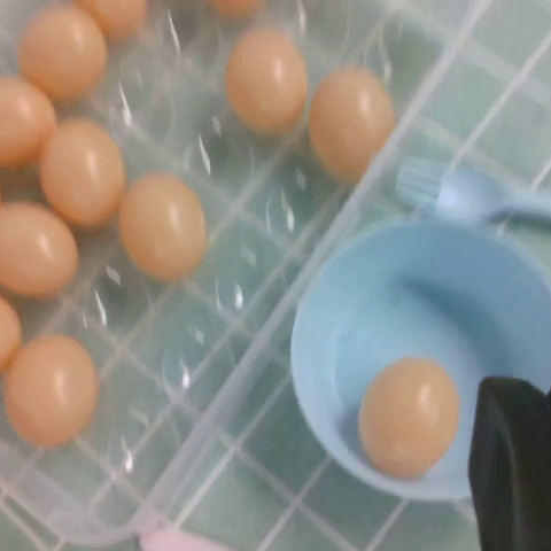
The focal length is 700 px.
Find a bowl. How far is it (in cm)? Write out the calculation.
Location: (429, 264)
Edge pixels: (334, 458), (510, 240)
Size in the image = sqrt((510 - 334)**2 + (458 - 240)**2) = 280 px
Real size ~ 12.6 cm
Depth = focal length * real size / size in the image = 700 * 12.6 / 280 = 31.5 cm
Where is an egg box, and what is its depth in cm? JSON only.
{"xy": [208, 379], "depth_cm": 36.8}
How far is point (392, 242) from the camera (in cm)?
33.1
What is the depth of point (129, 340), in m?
0.380
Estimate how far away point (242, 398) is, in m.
0.362
